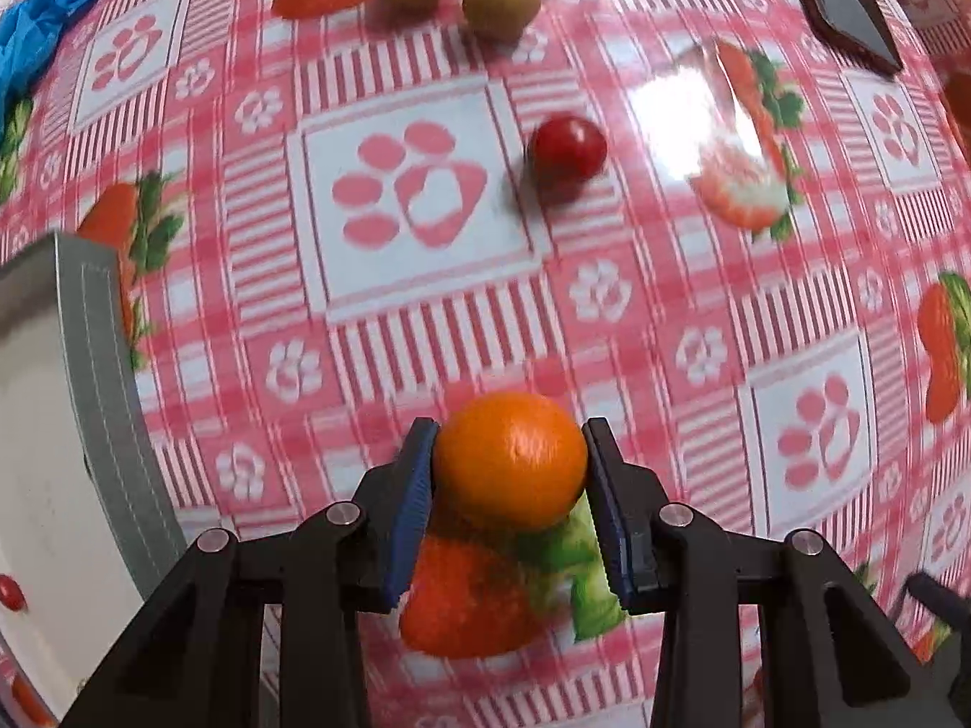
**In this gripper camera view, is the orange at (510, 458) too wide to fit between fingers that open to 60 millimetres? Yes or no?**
No

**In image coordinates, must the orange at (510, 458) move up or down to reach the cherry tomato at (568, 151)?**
Up

